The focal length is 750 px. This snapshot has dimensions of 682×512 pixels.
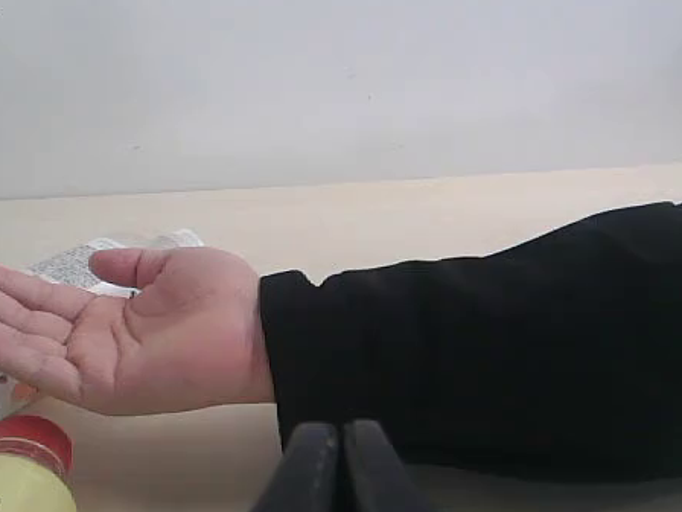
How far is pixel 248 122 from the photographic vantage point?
2.208 ft

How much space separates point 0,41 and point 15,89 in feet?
0.131

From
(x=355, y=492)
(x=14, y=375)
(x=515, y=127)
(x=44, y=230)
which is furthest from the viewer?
(x=515, y=127)

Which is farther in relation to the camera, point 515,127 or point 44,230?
point 515,127

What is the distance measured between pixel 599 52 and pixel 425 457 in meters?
0.463

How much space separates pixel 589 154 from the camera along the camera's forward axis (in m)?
0.718

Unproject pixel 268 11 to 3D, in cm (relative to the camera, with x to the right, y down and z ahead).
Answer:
(-6.0, -20.2, 62.5)

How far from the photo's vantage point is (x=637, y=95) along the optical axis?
0.690 meters

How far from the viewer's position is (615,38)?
2.170 ft

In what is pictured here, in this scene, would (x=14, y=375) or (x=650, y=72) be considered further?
(x=650, y=72)

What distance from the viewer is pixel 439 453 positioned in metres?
0.328

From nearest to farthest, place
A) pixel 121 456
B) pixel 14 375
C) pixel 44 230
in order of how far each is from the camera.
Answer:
pixel 14 375 → pixel 121 456 → pixel 44 230

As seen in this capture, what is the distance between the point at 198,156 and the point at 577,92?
1.139 ft

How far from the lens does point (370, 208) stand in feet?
2.147

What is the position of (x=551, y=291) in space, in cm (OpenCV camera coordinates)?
(8.4, 1.4, 30.1)

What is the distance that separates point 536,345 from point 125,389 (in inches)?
6.59

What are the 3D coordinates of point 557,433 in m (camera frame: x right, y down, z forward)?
(0.086, 0.071, 0.299)

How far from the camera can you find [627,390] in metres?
0.293

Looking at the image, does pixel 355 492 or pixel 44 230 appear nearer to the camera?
pixel 355 492

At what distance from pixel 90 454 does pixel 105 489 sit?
0.094 ft

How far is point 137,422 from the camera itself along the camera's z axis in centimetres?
41.5

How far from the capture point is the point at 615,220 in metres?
0.318

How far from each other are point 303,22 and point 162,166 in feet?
0.603
